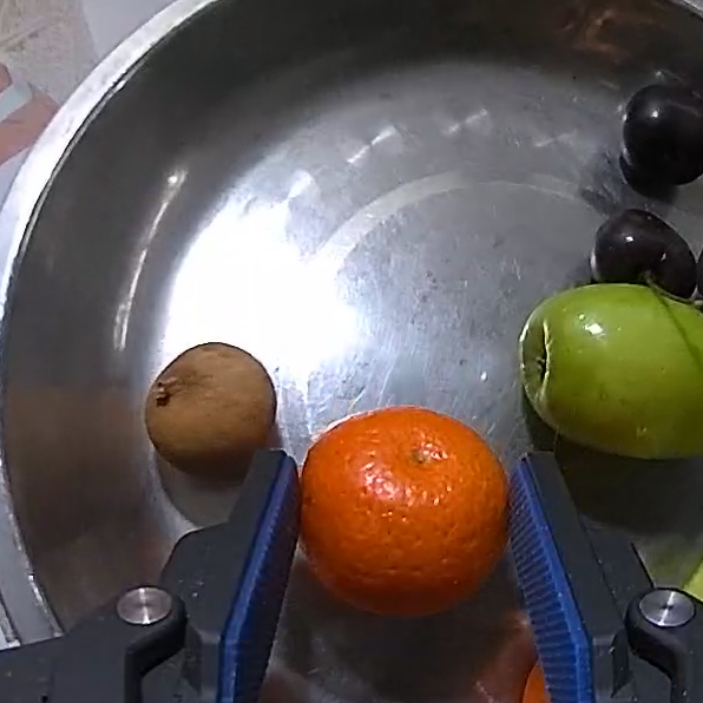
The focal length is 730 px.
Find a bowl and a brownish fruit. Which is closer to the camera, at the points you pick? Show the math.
Bowl: at (354, 153), depth: about 18.5 cm
Brownish fruit: at (209, 414), depth: about 12.9 cm
Comparison: 12.9 < 18.5
Answer: brownish fruit
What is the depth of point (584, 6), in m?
0.193
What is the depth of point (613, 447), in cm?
14.1
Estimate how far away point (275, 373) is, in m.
0.158
